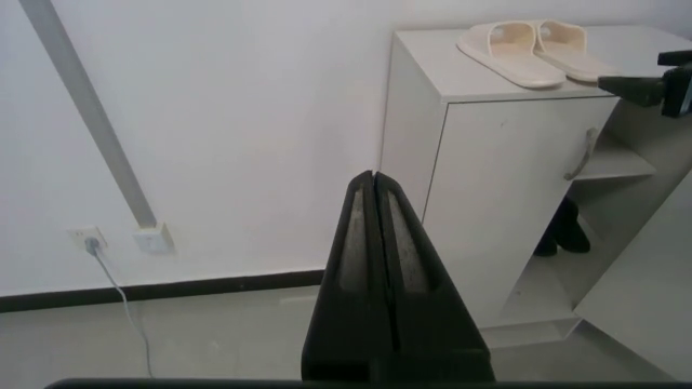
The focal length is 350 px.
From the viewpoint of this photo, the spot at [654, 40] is 550 mm away.
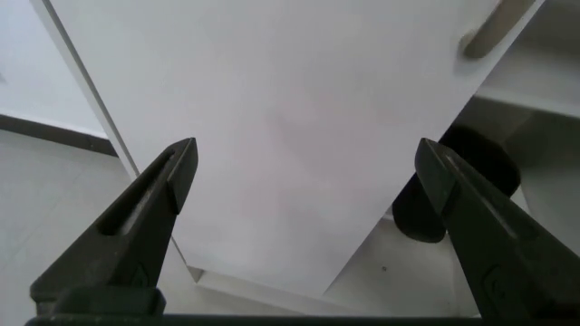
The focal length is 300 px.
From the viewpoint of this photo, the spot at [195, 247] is 539 mm away.
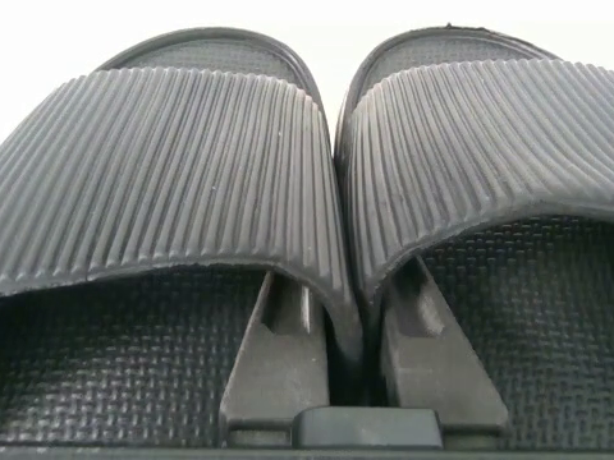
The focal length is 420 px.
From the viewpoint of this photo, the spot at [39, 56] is 329 mm away.
